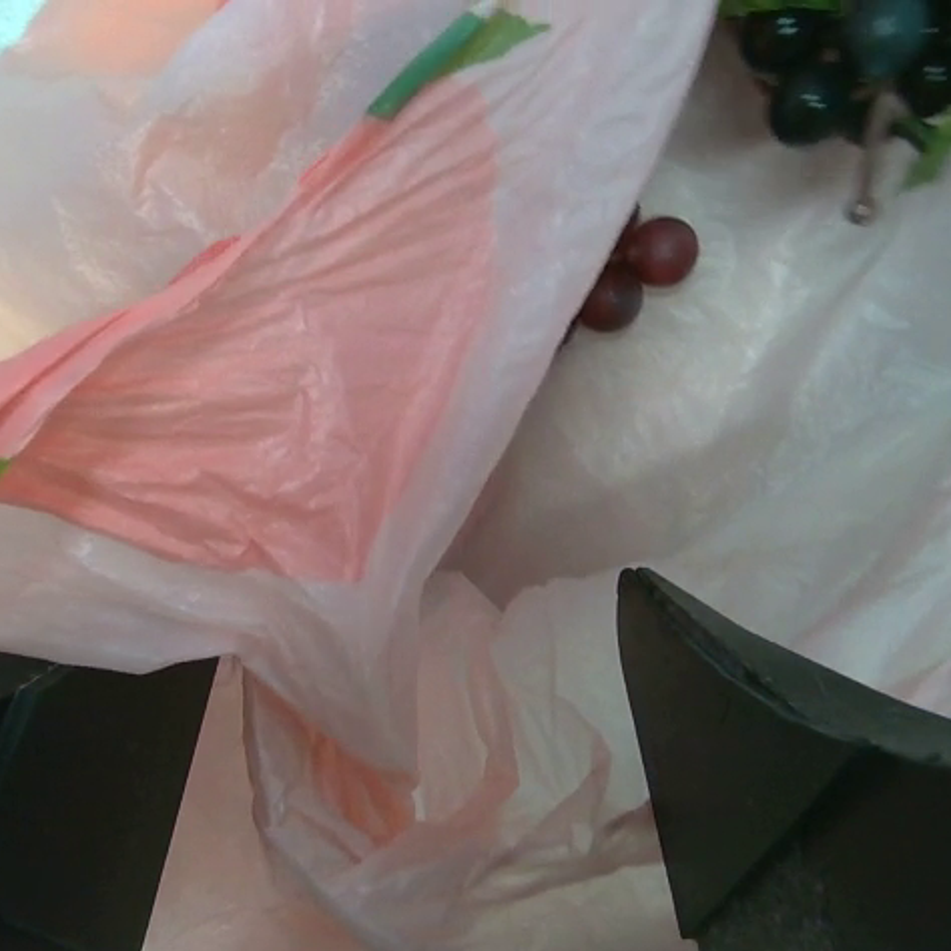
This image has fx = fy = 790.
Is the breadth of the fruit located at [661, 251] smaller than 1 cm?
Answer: no
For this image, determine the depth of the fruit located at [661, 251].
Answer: 21.6 cm
